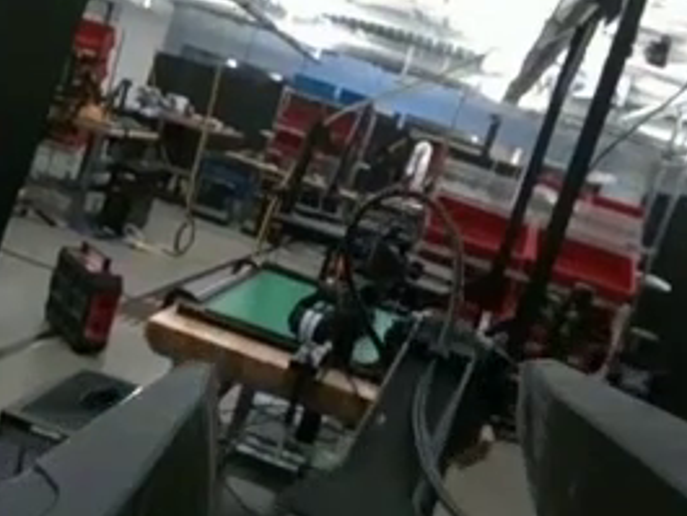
I need to know which of pixel column 517, row 514 and pixel column 566, row 418 is farther from the camera. Pixel column 517, row 514
I need to know which of pixel column 22, row 68 and pixel column 50, row 493 is farther from the camera. Pixel column 22, row 68
I need to know which of pixel column 115, row 29 and pixel column 89, row 408 is farther from the camera. Pixel column 115, row 29
Depth to pixel column 480, row 115, please. Roughly 5.76 m
How far does pixel column 50, row 493 sit from pixel column 89, row 408? Roughly 2.08 m
What's the 3D distance pixel column 517, row 514 to pixel column 115, row 29? Roughly 4.16 m
What's the straight distance from pixel column 566, row 418 over to pixel column 480, row 115? Roughly 5.82 m
